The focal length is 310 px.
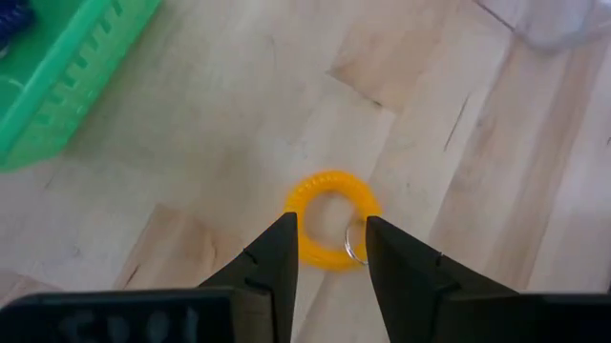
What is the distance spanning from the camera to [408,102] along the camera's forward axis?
190mm

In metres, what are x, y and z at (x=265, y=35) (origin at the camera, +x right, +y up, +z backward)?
(-0.023, 0.075, -0.167)

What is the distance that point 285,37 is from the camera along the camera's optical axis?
17.0 centimetres

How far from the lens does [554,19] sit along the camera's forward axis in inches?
8.91

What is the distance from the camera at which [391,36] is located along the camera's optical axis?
0.618ft

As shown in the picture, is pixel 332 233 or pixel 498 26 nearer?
pixel 332 233

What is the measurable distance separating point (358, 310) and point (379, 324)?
0.056 ft

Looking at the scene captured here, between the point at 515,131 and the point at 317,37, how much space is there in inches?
6.01

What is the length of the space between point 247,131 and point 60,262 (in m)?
0.105

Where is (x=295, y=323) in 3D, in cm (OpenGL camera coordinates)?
(-0.7, -8.2, -16.8)

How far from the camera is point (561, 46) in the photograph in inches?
8.99

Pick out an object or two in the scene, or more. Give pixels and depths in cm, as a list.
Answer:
- orange spring keychain [331, 219]: 17.5 cm

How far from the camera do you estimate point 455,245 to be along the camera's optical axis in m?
0.198

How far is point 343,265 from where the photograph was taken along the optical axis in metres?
0.168

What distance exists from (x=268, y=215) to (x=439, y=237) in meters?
0.110

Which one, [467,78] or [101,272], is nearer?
[101,272]

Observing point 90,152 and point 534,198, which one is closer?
point 90,152

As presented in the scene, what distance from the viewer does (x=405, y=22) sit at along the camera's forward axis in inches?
7.53
